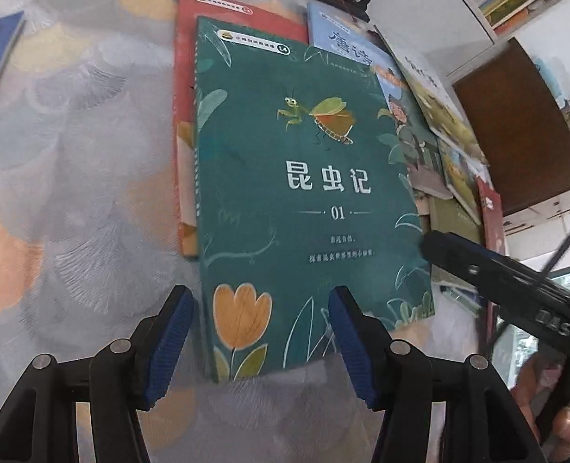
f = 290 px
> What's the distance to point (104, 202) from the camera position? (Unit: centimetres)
10.8 centimetres.
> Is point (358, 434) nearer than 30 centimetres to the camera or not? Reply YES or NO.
YES.
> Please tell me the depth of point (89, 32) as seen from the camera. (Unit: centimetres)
11.6 centimetres.
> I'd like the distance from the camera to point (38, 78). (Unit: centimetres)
9.4 centimetres.
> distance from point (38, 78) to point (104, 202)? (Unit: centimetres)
9.1 centimetres.
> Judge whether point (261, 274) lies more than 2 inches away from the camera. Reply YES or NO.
YES.
